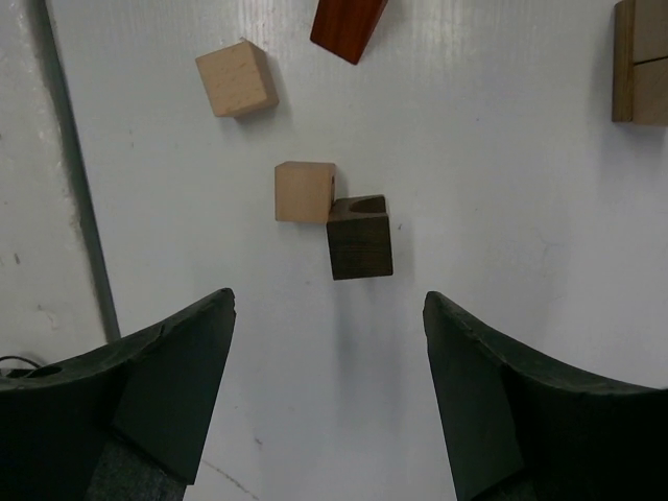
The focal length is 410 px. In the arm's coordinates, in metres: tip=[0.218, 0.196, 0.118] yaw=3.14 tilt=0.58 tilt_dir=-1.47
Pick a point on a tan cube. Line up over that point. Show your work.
Tan cube: pixel (235, 73)
Going straight down, the gripper lands at: (339, 256)
Error right in the image: about -0.054 m
Error up in the image: about 0.085 m
Image right, in the arm's axes = (cos(yaw), sin(yaw)) = (cos(3.14), sin(3.14)) = (-1.000, 0.002)
Image up, in the arm's axes = (-sin(yaw), cos(yaw)) = (-0.002, -1.000)
Move = error right * image right + error up * image up = -0.054 * (-1.000, 0.002) + 0.085 * (-0.002, -1.000) = (0.054, -0.085) m
Target = tip + move = (0.218, 0.196) + (0.054, -0.085) = (0.272, 0.111) m
Distance to move = sqrt(0.054^2 + (-0.085)^2) = 0.101 m
Lined up before the move (within 0.02 m)? 0.101 >= 0.02, so no
